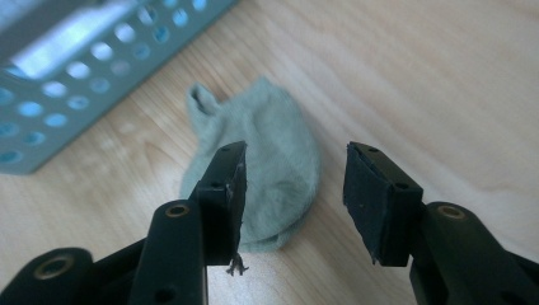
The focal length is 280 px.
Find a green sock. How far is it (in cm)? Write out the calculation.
Pixel: (273, 153)
Endpoints: (244, 252), (257, 79)
Apparent size = √((257 - 244)² + (252 - 79)²) = 173 px
Real size ≈ 8.7 cm
Depth = focal length · real size / apparent size = 280 · 8.7 / 173 = 14.1 cm
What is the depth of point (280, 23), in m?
0.18
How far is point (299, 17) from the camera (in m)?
0.18
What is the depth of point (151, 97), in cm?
17.2
